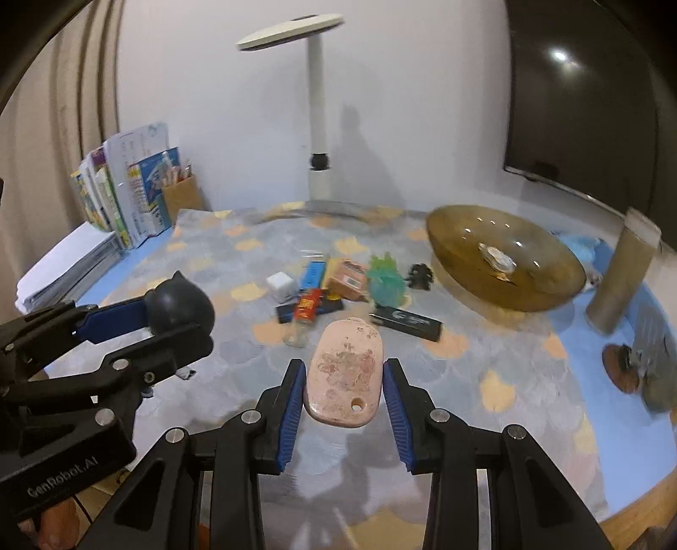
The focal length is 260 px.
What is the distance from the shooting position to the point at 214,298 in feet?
1.106

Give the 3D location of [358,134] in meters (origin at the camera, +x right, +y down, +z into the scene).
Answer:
(0.034, -0.333, 0.452)

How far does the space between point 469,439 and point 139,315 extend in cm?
16.7

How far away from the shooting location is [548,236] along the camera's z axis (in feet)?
1.150

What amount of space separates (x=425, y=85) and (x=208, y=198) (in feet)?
1.934

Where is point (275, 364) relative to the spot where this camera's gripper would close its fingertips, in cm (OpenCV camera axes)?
(-6.8, 3.0, 12.5)

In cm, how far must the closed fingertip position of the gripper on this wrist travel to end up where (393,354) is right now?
14.3

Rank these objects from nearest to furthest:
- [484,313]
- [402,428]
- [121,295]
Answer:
1. [402,428]
2. [484,313]
3. [121,295]

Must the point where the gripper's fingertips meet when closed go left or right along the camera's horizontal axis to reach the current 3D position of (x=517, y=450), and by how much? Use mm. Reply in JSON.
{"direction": "right", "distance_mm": 50}

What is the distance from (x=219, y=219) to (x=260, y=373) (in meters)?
0.435

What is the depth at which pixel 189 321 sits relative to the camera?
110 millimetres

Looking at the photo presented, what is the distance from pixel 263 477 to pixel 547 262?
19.97 inches

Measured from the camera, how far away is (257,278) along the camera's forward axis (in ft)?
1.225

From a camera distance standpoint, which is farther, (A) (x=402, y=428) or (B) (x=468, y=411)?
(B) (x=468, y=411)

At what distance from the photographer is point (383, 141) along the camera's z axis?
1.483 feet

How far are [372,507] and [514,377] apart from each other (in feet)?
0.632

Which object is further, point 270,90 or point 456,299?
point 270,90

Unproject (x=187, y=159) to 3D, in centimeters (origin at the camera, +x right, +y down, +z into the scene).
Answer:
(-39.3, -35.9, 51.1)

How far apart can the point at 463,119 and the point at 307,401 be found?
54.7 cm

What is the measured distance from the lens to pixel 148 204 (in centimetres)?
48.5

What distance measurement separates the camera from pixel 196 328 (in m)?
0.108

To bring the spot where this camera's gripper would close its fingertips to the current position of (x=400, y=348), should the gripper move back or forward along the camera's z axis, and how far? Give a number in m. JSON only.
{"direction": "forward", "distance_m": 0.138}

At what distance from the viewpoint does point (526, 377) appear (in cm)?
22.2

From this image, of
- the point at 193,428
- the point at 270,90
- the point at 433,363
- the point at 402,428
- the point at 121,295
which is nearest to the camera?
the point at 402,428

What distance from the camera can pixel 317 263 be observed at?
0.377 meters

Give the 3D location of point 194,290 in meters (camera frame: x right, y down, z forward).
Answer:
(-0.076, -0.005, 0.120)
